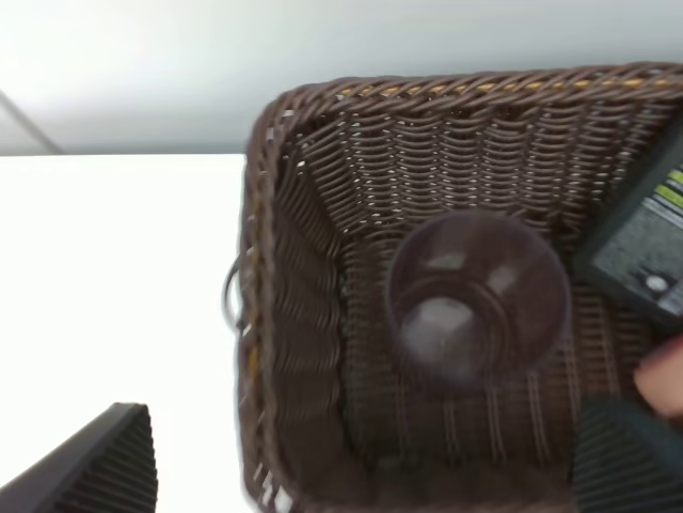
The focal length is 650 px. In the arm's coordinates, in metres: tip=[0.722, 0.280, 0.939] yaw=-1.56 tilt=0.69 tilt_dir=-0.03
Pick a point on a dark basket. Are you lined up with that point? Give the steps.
Dark basket: at (356, 159)
Where the gripper would land if it went straight down: (341, 436)
Error right in the image ≈ 0.007 m
Error up in the image ≈ 0.125 m
Image right, in the arm's axes = (cos(yaw), sin(yaw)) = (cos(-1.56), sin(-1.56)) = (0.011, -1.000)
Image up, in the arm's axes = (-sin(yaw), cos(yaw)) = (1.000, 0.011)
Move = error right × image right + error up × image up = 0.007 × (0.011, -1.000) + 0.125 × (1.000, 0.011) = (0.125, -0.006) m
New position = tip + move = (0.722, 0.280) + (0.125, -0.006) = (0.847, 0.274) m
Distance to move = √(0.125² + (-0.006)²) = 0.125 m
Lined up (within 0.02 m)? 0.125 ≥ 0.02, so no
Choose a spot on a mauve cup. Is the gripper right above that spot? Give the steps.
Mauve cup: at (477, 291)
Where the gripper would land if it went straight down: (341, 436)
Error right in the image ≈ 0.068 m
Error up in the image ≈ 0.069 m
Image right, in the arm's axes = (cos(yaw), sin(yaw)) = (cos(-1.56), sin(-1.56)) = (0.011, -1.000)
Image up, in the arm's axes = (-sin(yaw), cos(yaw)) = (1.000, 0.011)
Move = error right × image right + error up × image up = 0.068 × (0.011, -1.000) + 0.069 × (1.000, 0.011) = (0.070, -0.067) m
New position = tip + move = (0.722, 0.280) + (0.070, -0.067) = (0.792, 0.213) m
Distance to move = √(0.070² + (-0.067)²) = 0.097 m
Lined up (within 0.02 m)? 0.097 ≥ 0.02, so no
